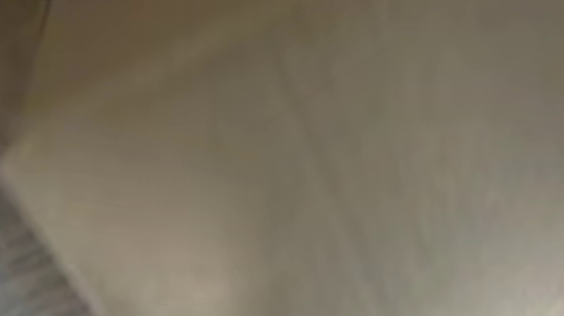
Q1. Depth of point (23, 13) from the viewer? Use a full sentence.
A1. Point (23, 13) has a depth from the camera of 165 millimeters.

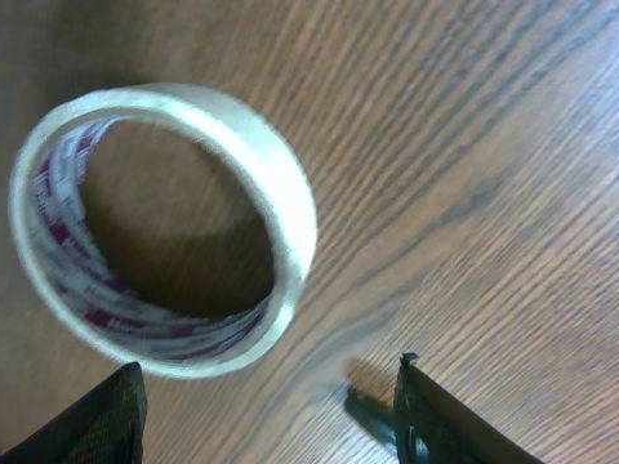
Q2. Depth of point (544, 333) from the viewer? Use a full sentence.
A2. Point (544, 333) has a depth from the camera of 135 millimeters.

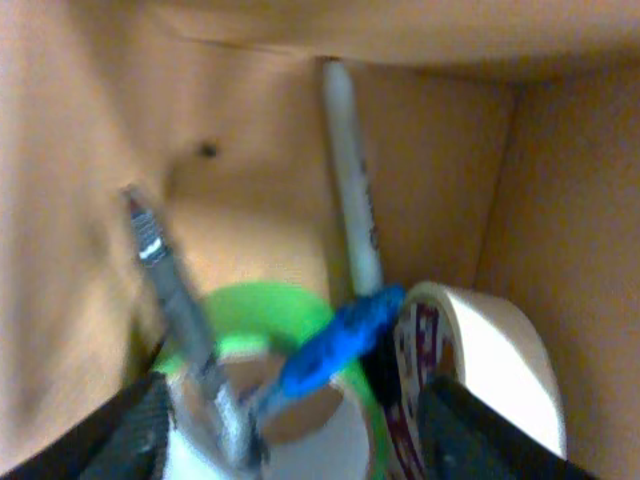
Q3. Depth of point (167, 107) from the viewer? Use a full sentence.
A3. Point (167, 107) has a depth from the camera of 154 millimeters.

